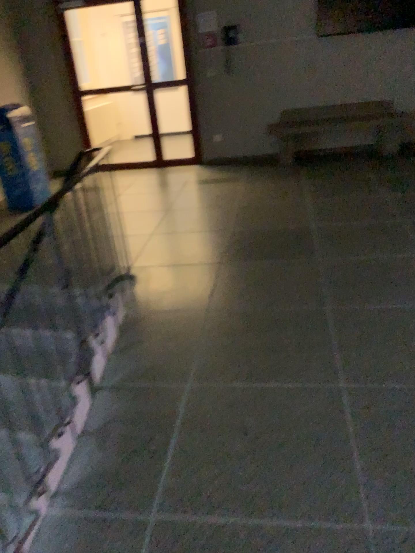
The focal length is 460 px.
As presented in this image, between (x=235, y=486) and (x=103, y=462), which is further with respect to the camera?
(x=103, y=462)

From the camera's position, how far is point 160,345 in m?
2.47

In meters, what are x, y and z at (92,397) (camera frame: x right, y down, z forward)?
(-0.53, 0.59, 2.15)

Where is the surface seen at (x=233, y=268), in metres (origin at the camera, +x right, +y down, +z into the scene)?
(0.19, -0.02, 3.25)

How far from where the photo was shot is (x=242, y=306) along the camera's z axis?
9.03ft

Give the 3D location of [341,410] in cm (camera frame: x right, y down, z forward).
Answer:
(55, 57, 189)

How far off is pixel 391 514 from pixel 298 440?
407 mm

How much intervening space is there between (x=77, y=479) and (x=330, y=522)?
0.91 metres

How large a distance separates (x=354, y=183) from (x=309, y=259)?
1.94 m

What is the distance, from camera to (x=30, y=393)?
2.91m

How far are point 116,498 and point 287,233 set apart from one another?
2.57m

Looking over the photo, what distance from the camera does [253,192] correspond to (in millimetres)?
4949

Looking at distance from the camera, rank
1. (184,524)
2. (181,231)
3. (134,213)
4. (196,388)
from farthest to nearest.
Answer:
(134,213) > (181,231) > (196,388) > (184,524)

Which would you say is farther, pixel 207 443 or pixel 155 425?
pixel 155 425

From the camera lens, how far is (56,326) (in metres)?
3.14

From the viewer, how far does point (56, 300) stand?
330 cm

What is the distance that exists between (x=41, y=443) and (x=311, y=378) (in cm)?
173

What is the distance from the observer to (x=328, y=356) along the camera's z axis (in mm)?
2229

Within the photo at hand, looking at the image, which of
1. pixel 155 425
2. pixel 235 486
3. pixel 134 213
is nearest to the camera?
pixel 235 486

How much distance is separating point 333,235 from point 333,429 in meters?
2.06

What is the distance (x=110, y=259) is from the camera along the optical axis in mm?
3145

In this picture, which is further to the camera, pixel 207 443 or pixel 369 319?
pixel 369 319

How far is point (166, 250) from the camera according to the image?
369 centimetres
